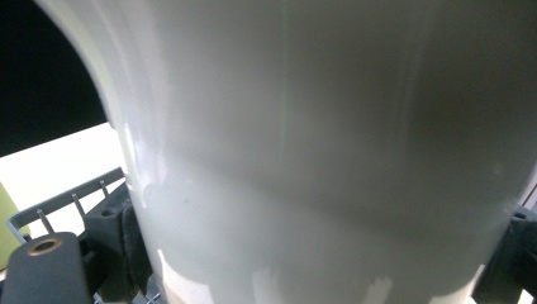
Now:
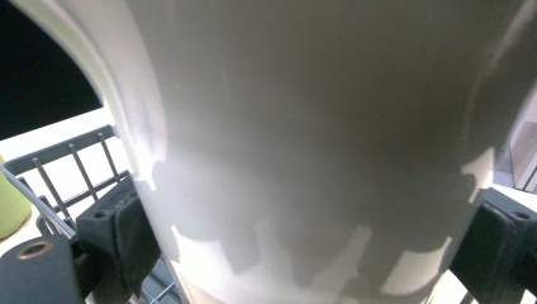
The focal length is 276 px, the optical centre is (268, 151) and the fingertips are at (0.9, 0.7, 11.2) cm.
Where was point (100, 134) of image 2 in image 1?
[102, 182]
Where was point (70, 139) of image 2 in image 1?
[73, 189]
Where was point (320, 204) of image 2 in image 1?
out of view
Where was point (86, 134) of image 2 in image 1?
[88, 183]
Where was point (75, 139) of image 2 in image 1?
[78, 189]
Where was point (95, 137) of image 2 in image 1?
[97, 185]
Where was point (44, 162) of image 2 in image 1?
[48, 212]
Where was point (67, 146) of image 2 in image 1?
[70, 196]
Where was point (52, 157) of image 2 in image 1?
[55, 207]
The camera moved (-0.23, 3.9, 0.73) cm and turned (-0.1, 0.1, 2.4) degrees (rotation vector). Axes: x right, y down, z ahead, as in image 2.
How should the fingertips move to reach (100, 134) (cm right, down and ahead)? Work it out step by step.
Match in image 1: (102, 182)
Lens distortion: small
Without the rotation = (102, 182) rotated by (0.1, -0.1, -2.4) degrees = (103, 188)
Shift in y = 188 - 134 = 54 px
Pixels from centre = 188 - 151 = 37 px
Depth = (focal length * move down - pixels from centre * move ahead) / shift = (276 * 3.9 - 37 * 0.73) / 54 = (1076.4 - 27.01) / 54 = 1049.39 / 54 = 19.4 cm
Right of the camera = (x - centre x) * depth / focal length = (100 - 268) * 19.4 / 276 = -11.8 cm
Down from the camera = (y - centre y) * depth / focal length = (134 - 151) * 19.4 / 276 = -1.2 cm
From the fingertips = (right, down, depth) - fingertips = (-11.8, -1.2, 19.4) - (0.9, 0.7, 11.2) = (-12.7, -1.9, 8.2) cm
Is that point where the fingertips would close? no
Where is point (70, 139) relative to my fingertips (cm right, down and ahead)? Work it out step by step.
Match in image 1: (73, 189)
Lens distortion: small
Without the rotation = (73, 189) rotated by (0.1, -0.1, -2.4) degrees = (74, 197)
Shift in y = 197 - 139 = 58 px
Pixels from centre = 197 - 151 = 46 px
Depth = (focal length * move down - pixels from centre * move ahead) / shift = (276 * 3.9 - 46 * 0.73) / 58 = (1076.4 - 33.58) / 58 = 1042.82 / 58 = 18.0 cm
Right of the camera = (x - centre x) * depth / focal length = (70 - 268) * 18.0 / 276 = -12.9 cm
Down from the camera = (y - centre y) * depth / focal length = (139 - 151) * 18.0 / 276 = -0.8 cm
From the fingertips = (right, down, depth) - fingertips = (-12.9, -0.8, 18.0) - (0.9, 0.7, 11.2) = (-13.8, -1.5, 6.8) cm
Is that point where the fingertips would close? no
